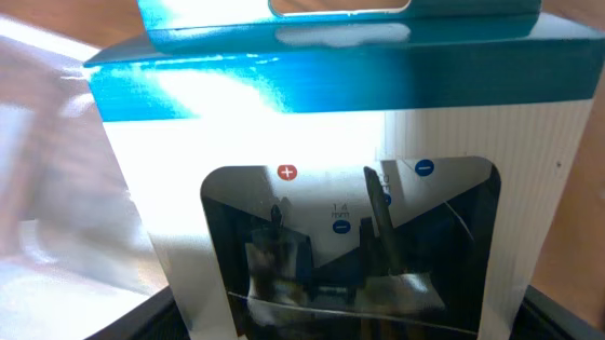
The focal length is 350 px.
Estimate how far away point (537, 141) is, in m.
0.056
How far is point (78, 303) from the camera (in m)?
0.287
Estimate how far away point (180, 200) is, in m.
0.061
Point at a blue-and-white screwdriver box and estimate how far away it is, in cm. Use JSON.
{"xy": [257, 102], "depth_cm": 5.4}
